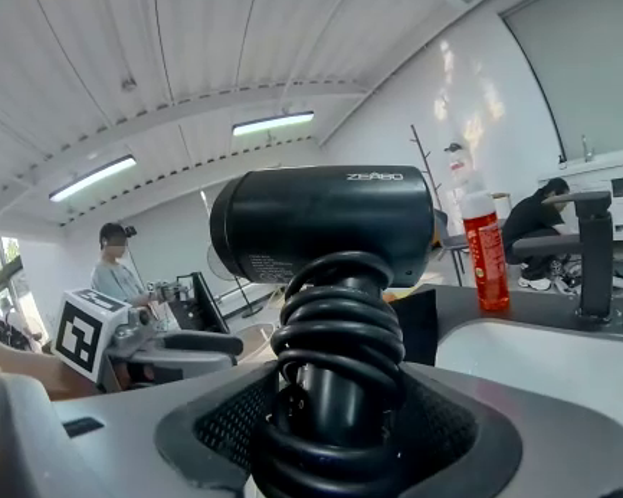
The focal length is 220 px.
Along the viewing direction, how far away is pixel x=412, y=114, in m? Roughly is fine.
=> 2.6 m
I'm wondering how far pixel x=413, y=256 is from pixel x=412, y=114. In m, please. Roughly is fine.
=> 3.4 m
Let me know the depth of pixel x=240, y=166. In m, please. Roughly is fine.
=> 4.3 m
